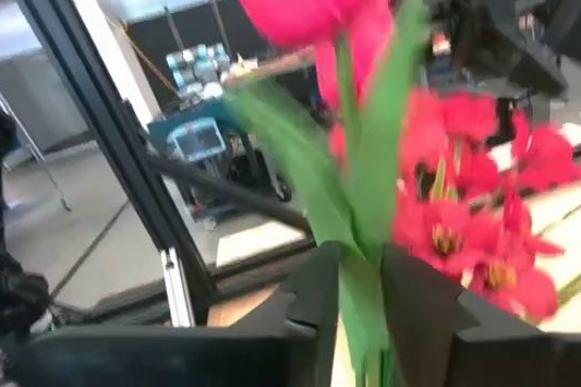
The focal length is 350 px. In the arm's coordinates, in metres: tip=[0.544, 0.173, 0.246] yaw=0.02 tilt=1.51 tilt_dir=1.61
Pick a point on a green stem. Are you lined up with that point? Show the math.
Green stem: pixel (359, 256)
Going straight down, the gripper lands at: (361, 252)
Gap right in the picture ≈ -0.001 m
Gap up in the picture ≈ 0.001 m
Picture right, in the arm's axes = (cos(yaw), sin(yaw)) = (cos(0.02), sin(0.02)) = (1.000, 0.020)
Picture up, in the arm's axes = (-sin(yaw), cos(yaw)) = (-0.020, 1.000)
Move = gap right · picture right + gap up · picture up = -0.001 · (1.000, 0.020) + 0.001 · (-0.020, 1.000) = (-0.001, 0.001) m
Target = tip + move = (0.544, 0.173) + (-0.001, 0.001) = (0.543, 0.174) m
Distance to move = √((-0.001)² + 0.001²) = 0.001 m
Lined up (within 0.02 m)? 0.001 < 0.02, so yes
